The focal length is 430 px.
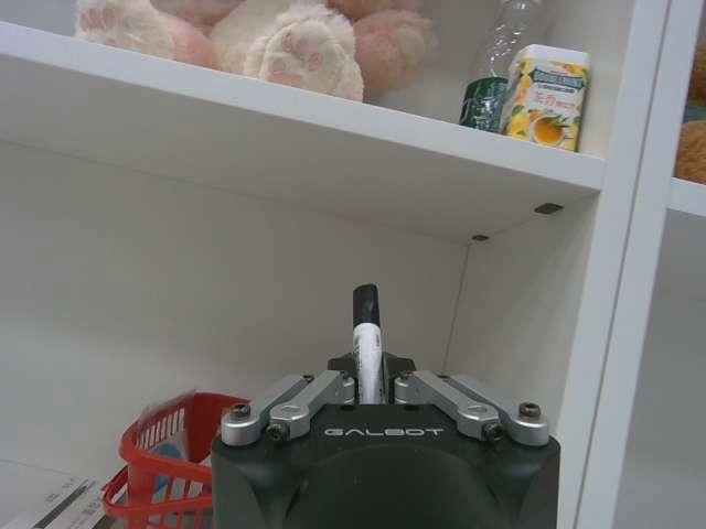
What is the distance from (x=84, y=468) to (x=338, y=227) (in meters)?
0.368

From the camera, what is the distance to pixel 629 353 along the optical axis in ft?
0.745

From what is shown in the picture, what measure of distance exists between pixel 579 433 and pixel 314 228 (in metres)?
0.316

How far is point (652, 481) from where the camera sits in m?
0.461

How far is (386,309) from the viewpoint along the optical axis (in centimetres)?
46.3

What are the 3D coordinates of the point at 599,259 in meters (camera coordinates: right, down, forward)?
(0.135, -0.004, 0.230)

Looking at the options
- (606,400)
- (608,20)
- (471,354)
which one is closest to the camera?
(606,400)

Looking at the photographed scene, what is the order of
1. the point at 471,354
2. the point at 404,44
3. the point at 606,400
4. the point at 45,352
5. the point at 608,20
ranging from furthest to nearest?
the point at 45,352 → the point at 471,354 → the point at 404,44 → the point at 608,20 → the point at 606,400

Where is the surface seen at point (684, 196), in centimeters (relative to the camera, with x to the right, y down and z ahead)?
(18.4, -3.9, 23.5)

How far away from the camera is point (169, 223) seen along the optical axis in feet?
1.518

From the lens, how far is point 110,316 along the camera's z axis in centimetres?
45.7

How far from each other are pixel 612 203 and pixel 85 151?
1.480 ft

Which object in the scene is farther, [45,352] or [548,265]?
[45,352]

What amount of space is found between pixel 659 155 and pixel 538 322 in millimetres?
114

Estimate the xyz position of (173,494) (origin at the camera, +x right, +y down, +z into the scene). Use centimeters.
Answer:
(-11.2, 14.6, 27.5)

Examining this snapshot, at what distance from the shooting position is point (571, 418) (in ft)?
0.736

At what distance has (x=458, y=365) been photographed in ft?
1.357

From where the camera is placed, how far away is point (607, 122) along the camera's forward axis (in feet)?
0.795

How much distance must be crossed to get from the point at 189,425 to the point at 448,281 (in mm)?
300

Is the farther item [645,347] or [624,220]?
[645,347]

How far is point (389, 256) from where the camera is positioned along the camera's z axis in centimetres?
46.6

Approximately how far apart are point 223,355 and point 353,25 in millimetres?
341

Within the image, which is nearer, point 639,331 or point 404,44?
point 639,331
